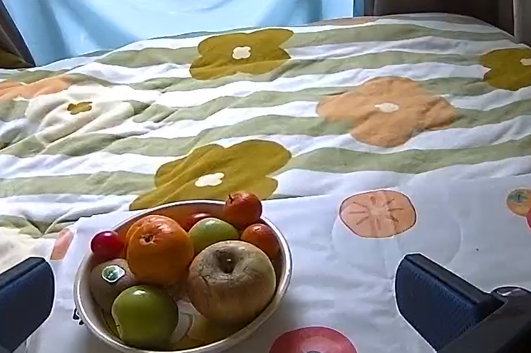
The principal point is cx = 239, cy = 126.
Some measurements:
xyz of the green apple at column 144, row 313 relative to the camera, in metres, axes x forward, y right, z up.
(0.409, -0.064, -0.139)

